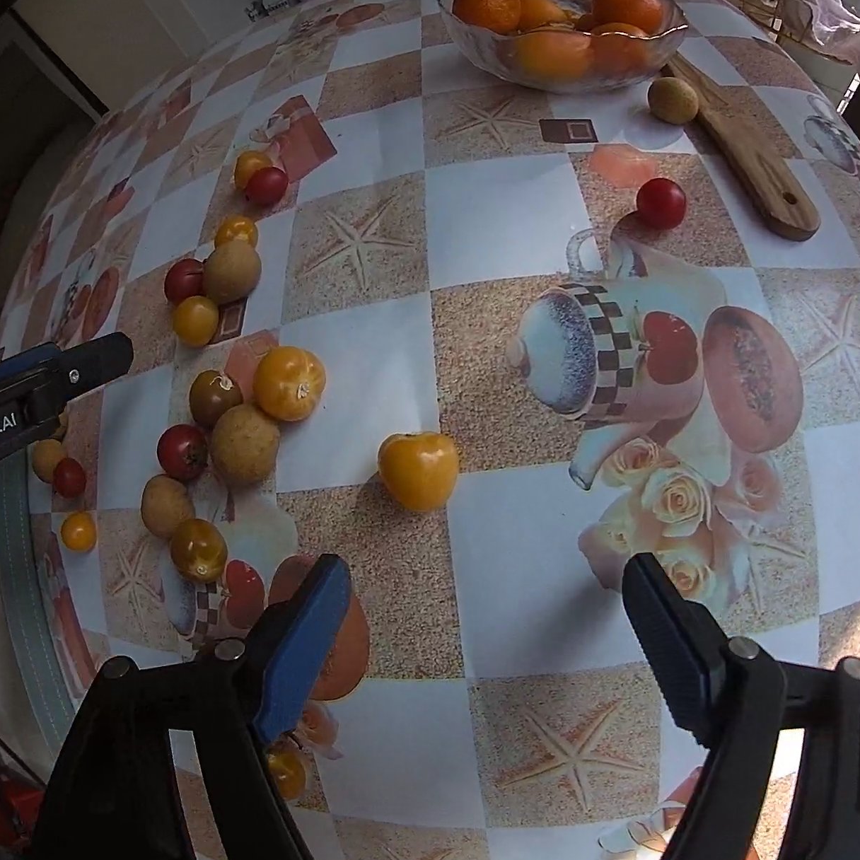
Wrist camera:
Suppose the brown fruit @ (246,438) stays put and the red tomato @ (663,205) gets nudged toward it. Seen from the camera, does the red tomato @ (663,205) slide left or right?
(A) right (B) left
Answer:
(B) left
Moving your eyes downward from the top of the picture, which do you hit first: the yellow tomato @ (419,467) or the red tomato @ (663,205)?
(A) the red tomato (B) the yellow tomato
Answer:
(A) the red tomato
If the image were wrongly displayed as its mirror image, which way would one look from the brown fruit @ (246,438) to find the yellow tomato @ (419,467), left or right?
(A) right (B) left
Answer:
(B) left
